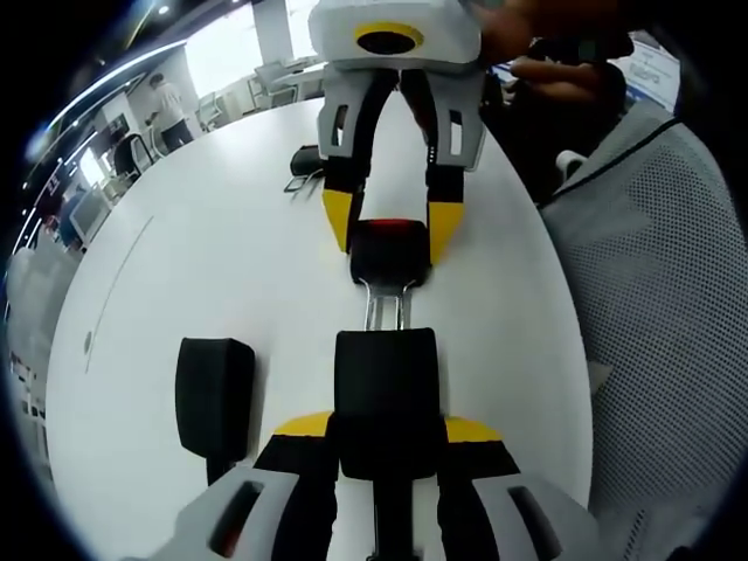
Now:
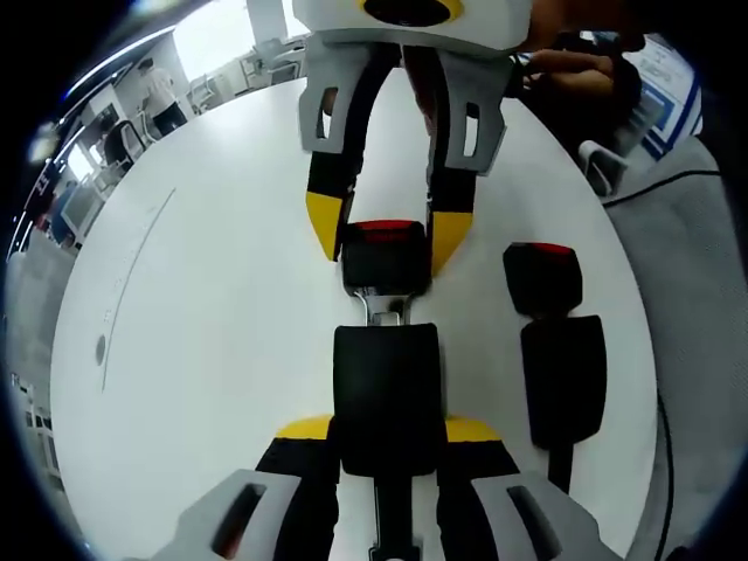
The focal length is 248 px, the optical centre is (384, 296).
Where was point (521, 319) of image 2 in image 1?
hidden
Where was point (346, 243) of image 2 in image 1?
moved
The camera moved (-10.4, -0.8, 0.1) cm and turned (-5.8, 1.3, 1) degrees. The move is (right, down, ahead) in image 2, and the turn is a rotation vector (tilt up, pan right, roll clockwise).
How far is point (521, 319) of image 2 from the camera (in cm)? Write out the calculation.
In image 1: hidden, so can't triangulate
Depth by eye: about 14.4 cm
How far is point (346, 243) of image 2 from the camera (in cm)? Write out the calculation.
In image 1: it moved, so can't triangulate
Depth by eye: about 14.0 cm
